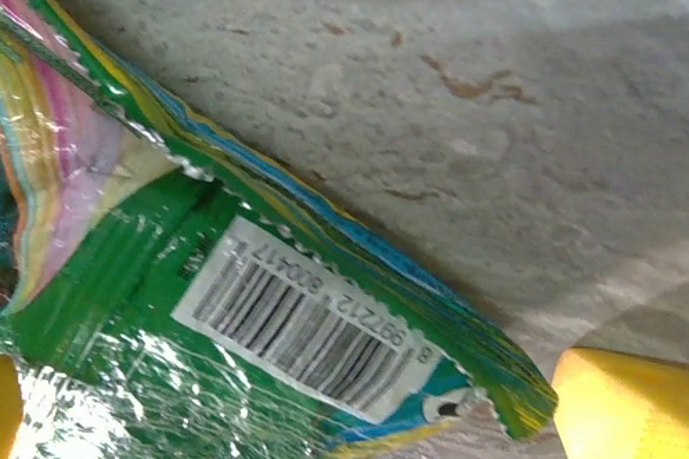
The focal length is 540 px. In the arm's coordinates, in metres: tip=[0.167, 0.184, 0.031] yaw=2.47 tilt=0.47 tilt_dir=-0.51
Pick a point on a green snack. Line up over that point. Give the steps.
Green snack: pixel (184, 326)
Where the gripper would land: (287, 377)
Offset right in the image ≈ -0.011 m
Offset up in the image ≈ 0.018 m
Image right, in the arm's axes = (cos(yaw), sin(yaw)) = (cos(2.47), sin(2.47)) = (-0.783, 0.622)
Image up, in the arm's axes = (-sin(yaw), cos(yaw)) = (-0.622, -0.783)
Move = offset right · image right + offset up · image up = -0.011 · (-0.783, 0.622) + 0.018 · (-0.622, -0.783) = (-0.003, -0.021) m
New position = tip + move = (0.167, 0.184) + (-0.003, -0.021) = (0.164, 0.163) m
Distance to move = √((-0.003)² + (-0.021)²) = 0.021 m
Already lined up (within 0.02 m)? 0.021 ≥ 0.02, so no
